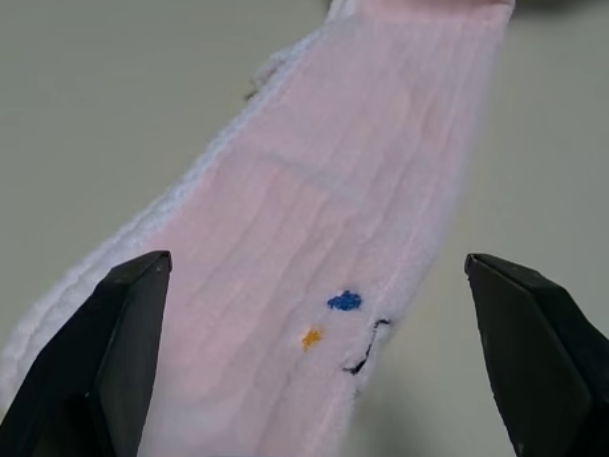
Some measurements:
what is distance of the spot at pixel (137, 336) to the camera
94 mm.
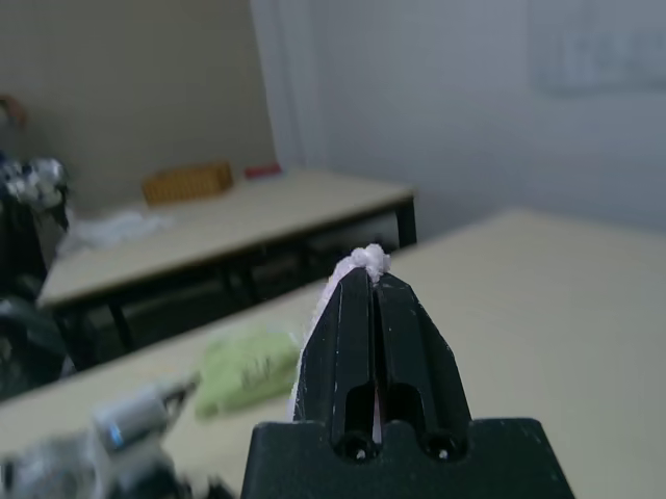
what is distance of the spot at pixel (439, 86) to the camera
1585 mm.
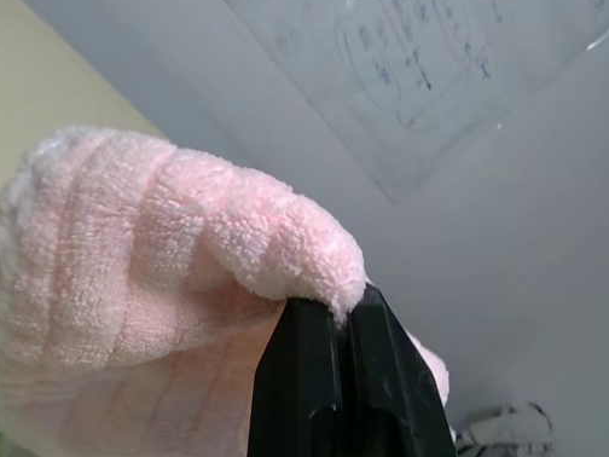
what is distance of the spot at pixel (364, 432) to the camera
82 mm.
